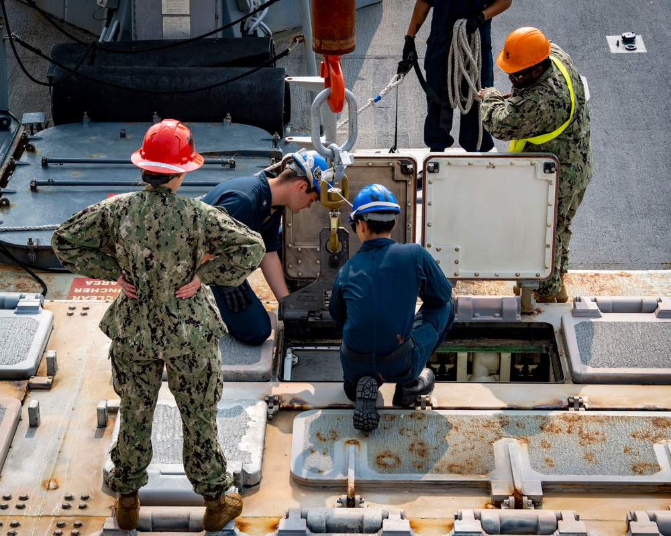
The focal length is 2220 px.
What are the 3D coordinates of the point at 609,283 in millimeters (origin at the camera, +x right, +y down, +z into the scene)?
(1482, 85, 12008)

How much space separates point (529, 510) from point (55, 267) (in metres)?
5.15

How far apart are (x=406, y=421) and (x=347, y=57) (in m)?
10.3

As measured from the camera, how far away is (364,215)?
9336mm

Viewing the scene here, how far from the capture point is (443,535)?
8312 millimetres

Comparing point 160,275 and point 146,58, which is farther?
point 146,58

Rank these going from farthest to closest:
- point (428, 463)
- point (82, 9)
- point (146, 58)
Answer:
point (82, 9), point (146, 58), point (428, 463)

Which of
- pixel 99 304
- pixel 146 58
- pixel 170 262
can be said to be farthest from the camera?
pixel 146 58

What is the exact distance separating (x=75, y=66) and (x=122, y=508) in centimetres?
815

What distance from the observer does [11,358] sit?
10.0m

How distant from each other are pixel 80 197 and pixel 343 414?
4.89 m

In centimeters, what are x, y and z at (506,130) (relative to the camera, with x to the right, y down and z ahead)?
(86, -69, 1116)

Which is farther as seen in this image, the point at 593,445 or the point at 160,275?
the point at 593,445

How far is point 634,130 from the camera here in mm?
17516

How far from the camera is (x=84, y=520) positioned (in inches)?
335

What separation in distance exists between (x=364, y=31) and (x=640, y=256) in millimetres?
6269

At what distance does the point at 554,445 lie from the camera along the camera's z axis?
360 inches

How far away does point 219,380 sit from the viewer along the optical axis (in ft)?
26.1

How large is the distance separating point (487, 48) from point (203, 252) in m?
6.77

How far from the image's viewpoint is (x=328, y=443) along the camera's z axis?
919cm

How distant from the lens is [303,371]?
438 inches

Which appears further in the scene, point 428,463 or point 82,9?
point 82,9

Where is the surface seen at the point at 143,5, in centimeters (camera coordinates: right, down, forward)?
(-147, -202, 1706)
